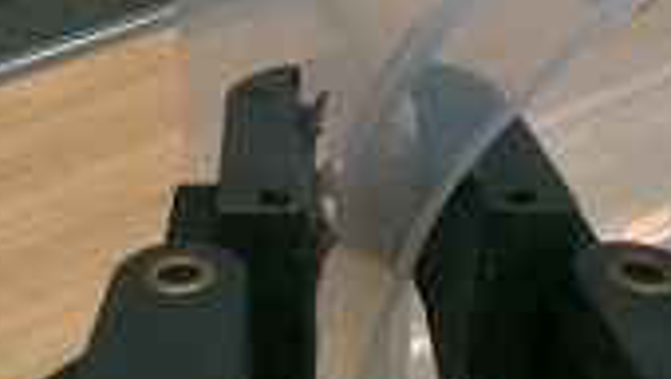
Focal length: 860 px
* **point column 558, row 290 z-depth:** 79 millimetres
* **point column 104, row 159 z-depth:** 402 millimetres
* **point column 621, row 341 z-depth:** 67 millimetres
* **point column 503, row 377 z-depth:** 85 millimetres
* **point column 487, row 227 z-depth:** 80 millimetres
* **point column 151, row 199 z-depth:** 391 millimetres
